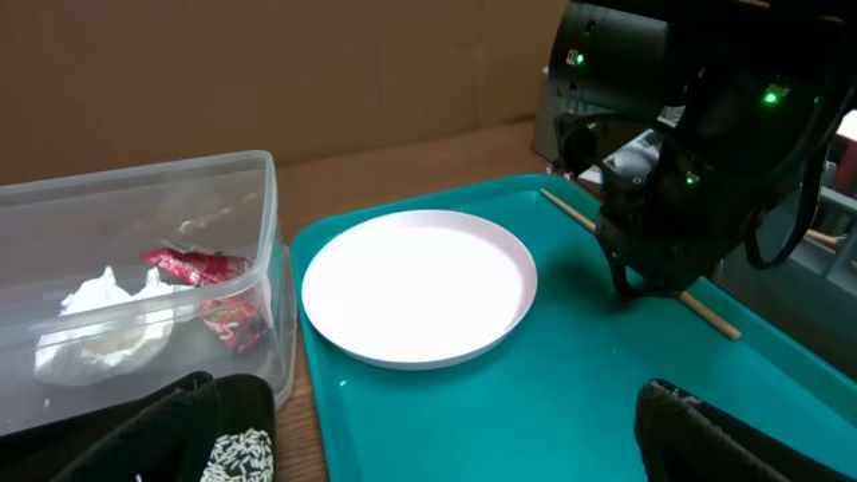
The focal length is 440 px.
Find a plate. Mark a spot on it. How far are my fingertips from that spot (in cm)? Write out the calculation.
Where the fingertips would meet: at (425, 396), depth ≈ 9.5 cm
Plate: at (421, 281), depth ≈ 36.8 cm
Forward = object depth − fingertip depth = 36.8 − 9.5 = 27.3 cm
Right of the fingertips ≈ -0.6 cm
Down from the fingertips ≈ -0.1 cm
Distance = √(forward² + right² + down²) = √(27.3² + (-0.6)² + (-0.1)²) = 27.3 cm
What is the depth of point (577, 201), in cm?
45.4
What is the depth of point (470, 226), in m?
0.41
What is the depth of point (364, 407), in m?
0.28
